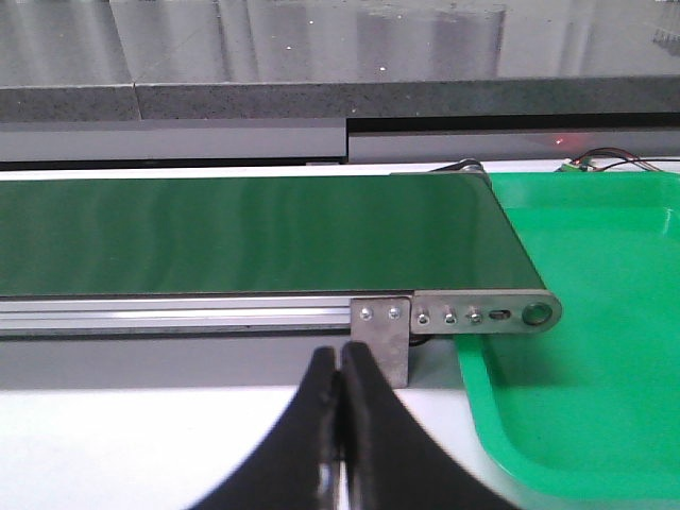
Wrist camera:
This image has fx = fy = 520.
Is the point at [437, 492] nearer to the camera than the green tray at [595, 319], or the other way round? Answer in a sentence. Measured from the camera, the closer of the green tray at [595, 319] and the point at [437, 492] is the point at [437, 492].
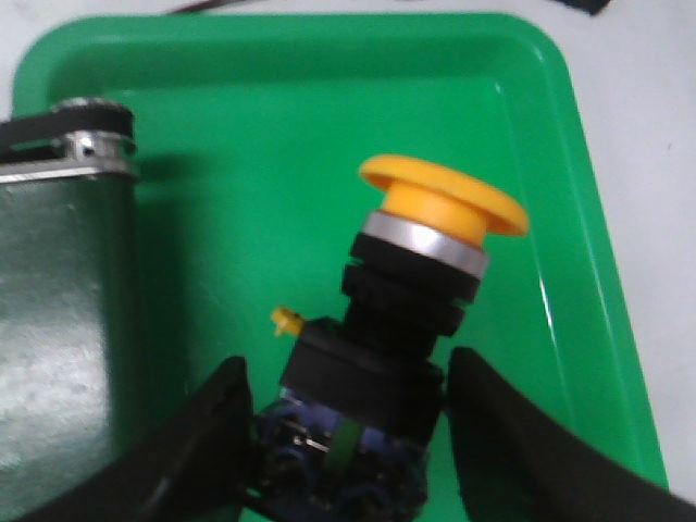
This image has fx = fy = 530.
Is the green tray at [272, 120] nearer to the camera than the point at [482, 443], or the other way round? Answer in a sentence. Measured from the camera, the closer of the point at [482, 443] and the green tray at [272, 120] is the point at [482, 443].
